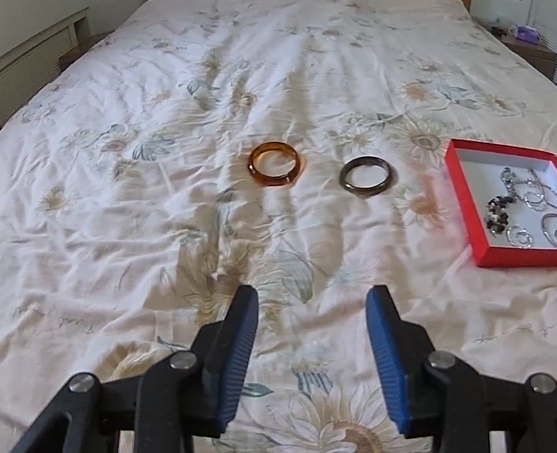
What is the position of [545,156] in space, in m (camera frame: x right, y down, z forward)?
(0.432, -0.108, 0.438)

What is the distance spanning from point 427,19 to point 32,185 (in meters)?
1.442

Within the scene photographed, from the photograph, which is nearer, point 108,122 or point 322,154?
point 322,154

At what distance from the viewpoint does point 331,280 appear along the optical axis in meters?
0.366

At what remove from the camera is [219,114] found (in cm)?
60.9

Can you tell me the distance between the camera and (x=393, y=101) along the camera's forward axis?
623 millimetres

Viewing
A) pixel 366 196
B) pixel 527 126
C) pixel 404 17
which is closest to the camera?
pixel 366 196

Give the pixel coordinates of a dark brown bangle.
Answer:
(367, 174)

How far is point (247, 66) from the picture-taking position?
2.575 feet

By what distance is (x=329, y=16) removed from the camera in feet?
3.528

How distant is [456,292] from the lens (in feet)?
1.110

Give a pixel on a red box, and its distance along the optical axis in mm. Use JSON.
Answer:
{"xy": [533, 257], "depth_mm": 328}

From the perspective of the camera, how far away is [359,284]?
358mm

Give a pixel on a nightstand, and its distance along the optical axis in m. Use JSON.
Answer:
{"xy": [528, 48], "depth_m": 1.330}

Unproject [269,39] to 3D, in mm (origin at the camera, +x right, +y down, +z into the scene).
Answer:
(-35, -540, 917)

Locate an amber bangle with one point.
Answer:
(277, 164)

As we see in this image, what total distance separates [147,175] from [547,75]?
207.6cm

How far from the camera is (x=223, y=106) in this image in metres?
0.632

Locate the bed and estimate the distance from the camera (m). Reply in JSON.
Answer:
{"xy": [260, 92], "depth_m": 0.667}

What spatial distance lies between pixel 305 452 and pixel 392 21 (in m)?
1.342

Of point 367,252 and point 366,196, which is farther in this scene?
point 366,196

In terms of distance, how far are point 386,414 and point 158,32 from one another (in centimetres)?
134.5
